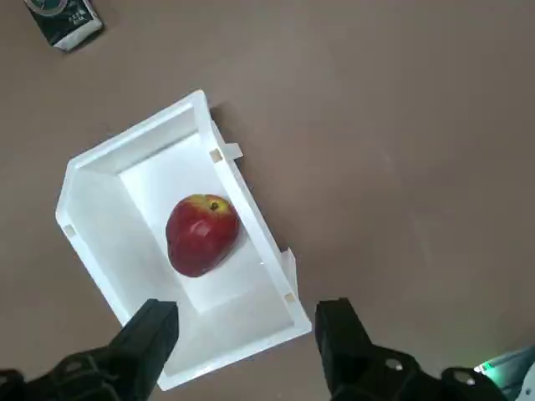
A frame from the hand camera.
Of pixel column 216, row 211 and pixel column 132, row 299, pixel column 132, row 299 is higher.
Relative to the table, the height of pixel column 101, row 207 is 6.3 cm.
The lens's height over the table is 36.6 cm.
